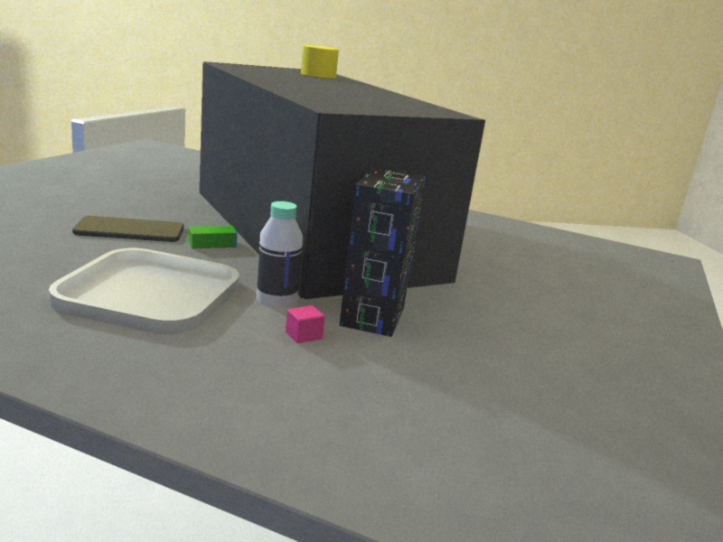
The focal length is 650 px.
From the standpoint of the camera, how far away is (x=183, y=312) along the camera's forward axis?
0.744 m

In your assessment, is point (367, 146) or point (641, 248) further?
point (641, 248)

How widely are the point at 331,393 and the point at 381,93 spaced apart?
540mm

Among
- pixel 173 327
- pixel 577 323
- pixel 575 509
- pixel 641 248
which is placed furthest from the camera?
pixel 641 248

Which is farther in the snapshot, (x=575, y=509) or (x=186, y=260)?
(x=186, y=260)

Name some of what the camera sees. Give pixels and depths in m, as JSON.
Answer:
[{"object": "block", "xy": [305, 324], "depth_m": 0.707}, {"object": "bottle", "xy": [279, 257], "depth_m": 0.768}, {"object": "box", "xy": [212, 237], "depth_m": 0.942}]

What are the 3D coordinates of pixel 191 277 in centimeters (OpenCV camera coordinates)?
(-22.0, 0.9, 83.5)

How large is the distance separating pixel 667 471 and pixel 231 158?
74.3cm

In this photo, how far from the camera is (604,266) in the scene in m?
1.084

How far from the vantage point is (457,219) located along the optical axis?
0.893 meters

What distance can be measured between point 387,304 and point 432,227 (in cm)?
18.0

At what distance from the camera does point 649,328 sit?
86.8cm

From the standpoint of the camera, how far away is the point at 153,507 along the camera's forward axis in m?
1.587

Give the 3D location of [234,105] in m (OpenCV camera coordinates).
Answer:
(-0.194, -0.254, 0.988)

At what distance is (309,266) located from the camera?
2.647 ft

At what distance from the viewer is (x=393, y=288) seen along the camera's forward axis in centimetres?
73.2

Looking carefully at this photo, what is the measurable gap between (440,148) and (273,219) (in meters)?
0.238

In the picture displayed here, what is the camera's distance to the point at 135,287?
0.788 m
